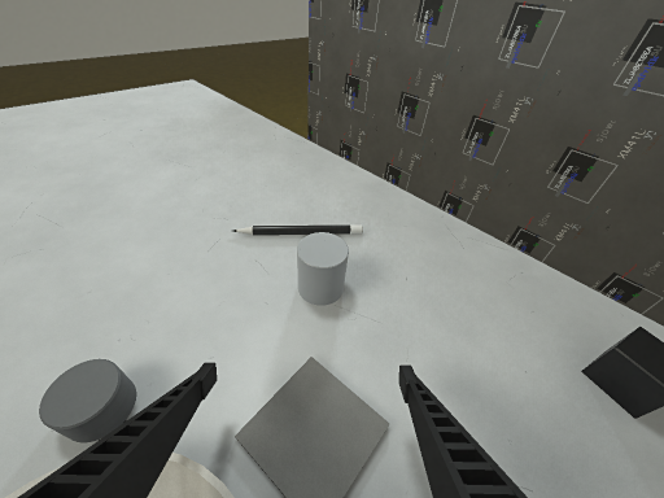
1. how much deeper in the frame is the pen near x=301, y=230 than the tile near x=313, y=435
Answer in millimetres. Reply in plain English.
Measured from the camera, the pen near x=301, y=230 sits behind the tile near x=313, y=435 by 122 millimetres.
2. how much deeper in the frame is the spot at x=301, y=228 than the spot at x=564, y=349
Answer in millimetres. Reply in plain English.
Measured from the camera, the spot at x=301, y=228 sits behind the spot at x=564, y=349 by 68 millimetres.
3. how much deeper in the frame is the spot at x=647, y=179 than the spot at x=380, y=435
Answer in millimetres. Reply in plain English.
Measured from the camera, the spot at x=647, y=179 sits behind the spot at x=380, y=435 by 281 millimetres.
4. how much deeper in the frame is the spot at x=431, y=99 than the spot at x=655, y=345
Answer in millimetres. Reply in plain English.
Measured from the camera, the spot at x=431, y=99 sits behind the spot at x=655, y=345 by 437 millimetres.
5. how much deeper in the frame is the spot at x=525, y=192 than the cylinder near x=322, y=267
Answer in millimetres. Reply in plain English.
Measured from the camera, the spot at x=525, y=192 sits behind the cylinder near x=322, y=267 by 371 millimetres.
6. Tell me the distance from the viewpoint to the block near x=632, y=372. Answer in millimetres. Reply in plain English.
From the lens, the block near x=632, y=372 is about 182 millimetres away.
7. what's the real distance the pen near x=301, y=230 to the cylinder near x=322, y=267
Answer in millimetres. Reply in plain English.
The pen near x=301, y=230 and the cylinder near x=322, y=267 sit about 91 millimetres from each other.
